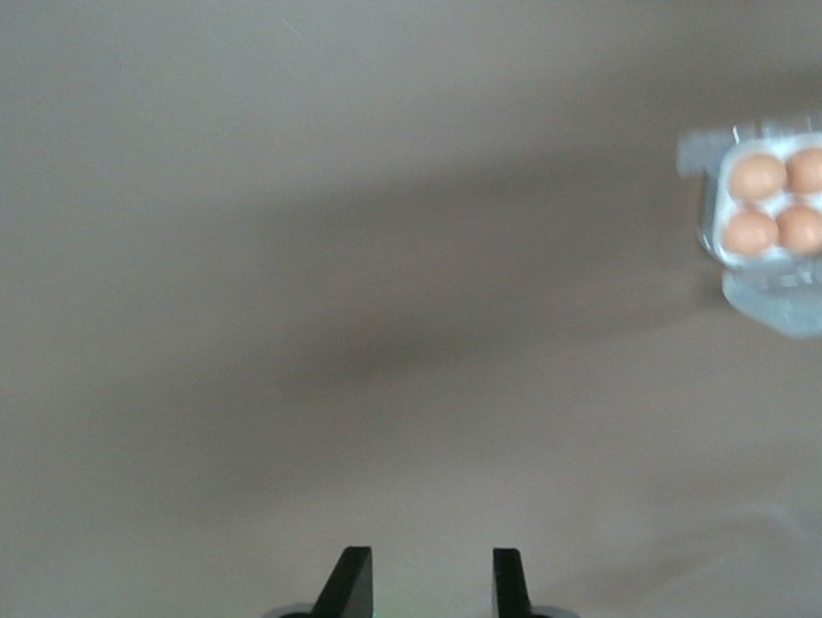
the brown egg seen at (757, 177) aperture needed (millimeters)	45
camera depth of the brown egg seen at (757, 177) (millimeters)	454
